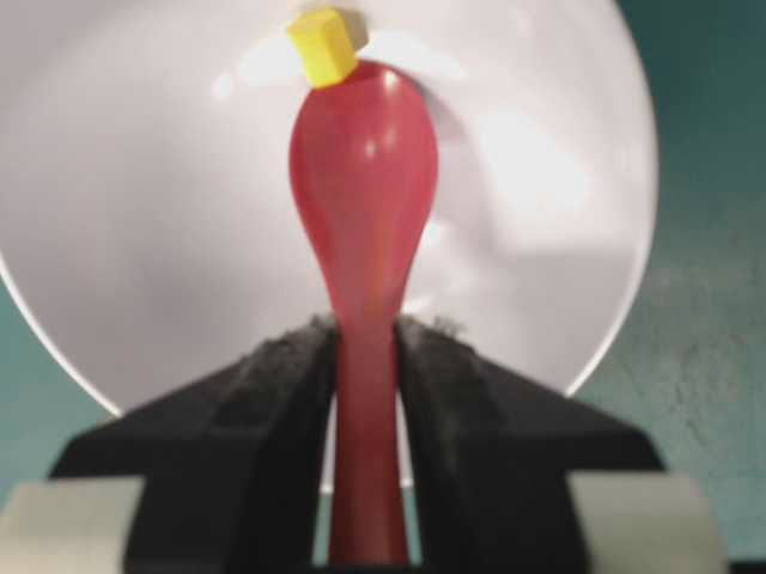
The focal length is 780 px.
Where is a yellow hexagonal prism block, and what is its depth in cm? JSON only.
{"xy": [323, 46], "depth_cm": 18.7}
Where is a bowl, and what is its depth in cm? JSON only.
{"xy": [145, 240], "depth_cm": 22.0}
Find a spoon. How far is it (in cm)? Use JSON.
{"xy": [364, 202], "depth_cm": 17.8}
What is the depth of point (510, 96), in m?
0.196
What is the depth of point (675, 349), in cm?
24.6
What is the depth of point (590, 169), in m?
0.183
